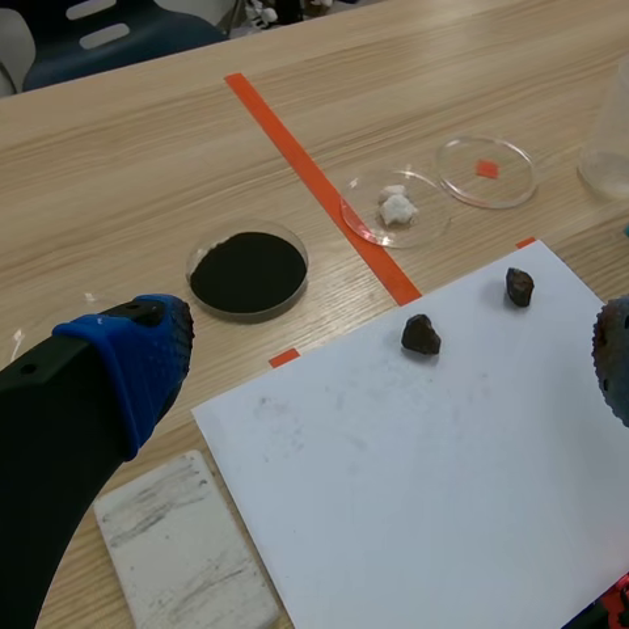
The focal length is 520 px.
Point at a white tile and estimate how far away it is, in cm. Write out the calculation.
Position in the image: (182, 551)
Edges: (122, 590), (244, 533)
Size in the image = sqrt((244 - 122)**2 + (590 - 533)**2) = 135 px
Physical size ~ 6.4 cm
Distance = focal length * physical size / size in the image = 520 * 6.4 / 135 = 24.7 cm
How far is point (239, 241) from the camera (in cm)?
39.6
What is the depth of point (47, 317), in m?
0.353
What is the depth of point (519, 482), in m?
0.306
